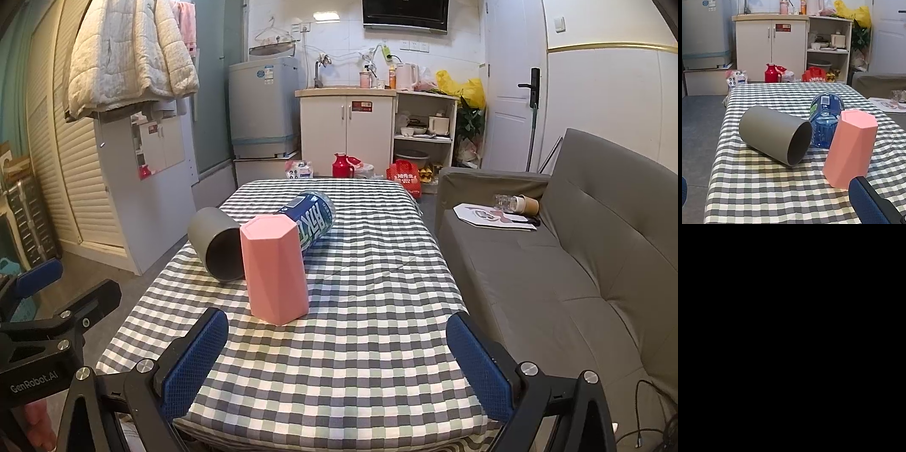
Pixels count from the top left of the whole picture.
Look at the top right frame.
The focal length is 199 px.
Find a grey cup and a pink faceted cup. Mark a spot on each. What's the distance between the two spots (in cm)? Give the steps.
Grey cup: at (776, 134), depth ≈ 27.1 cm
Pink faceted cup: at (850, 148), depth ≈ 22.2 cm
Difference in the image plane ≈ 8.9 cm
Depth difference = 27.1 - 22.2 = 4.9 cm
Total distance = sqrt(difference in the image plane^2 + depth difference^2) = sqrt(8.9^2 + 4.9^2) = 10.2 cm
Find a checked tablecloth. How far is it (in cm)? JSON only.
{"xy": [790, 216], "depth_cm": 21.2}
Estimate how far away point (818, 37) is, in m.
2.01
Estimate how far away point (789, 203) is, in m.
0.23
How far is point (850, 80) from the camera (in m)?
2.12
